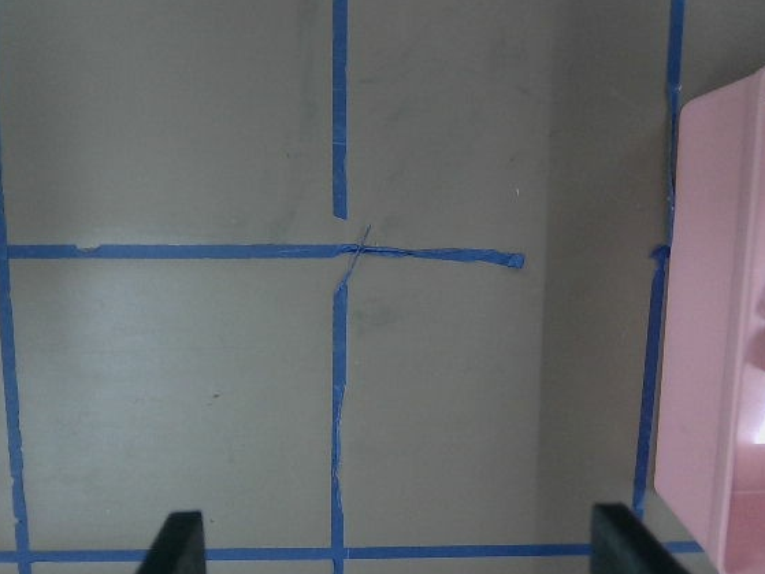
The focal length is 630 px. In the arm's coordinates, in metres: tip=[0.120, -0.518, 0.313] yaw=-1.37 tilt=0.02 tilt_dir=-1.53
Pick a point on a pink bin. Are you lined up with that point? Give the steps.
Pink bin: at (719, 437)
Where the gripper would land: (355, 328)
Offset right in the picture ~ 0.227 m
Offset up in the picture ~ -0.062 m
Picture right, in the arm's axes = (cos(yaw), sin(yaw)) = (cos(-1.37), sin(-1.37)) = (0.199, -0.980)
Picture up, in the arm's axes = (-sin(yaw), cos(yaw)) = (0.980, 0.199)
Move = offset right * picture right + offset up * picture up = 0.227 * (0.199, -0.980) + (-0.062) * (0.980, 0.199) = (-0.016, -0.235) m
New position = tip + move = (0.120, -0.518) + (-0.016, -0.235) = (0.104, -0.753) m
Length of the move = sqrt((-0.016)**2 + (-0.235)**2) = 0.236 m
Lined up (within 0.02 m)? 0.236 >= 0.02, so no
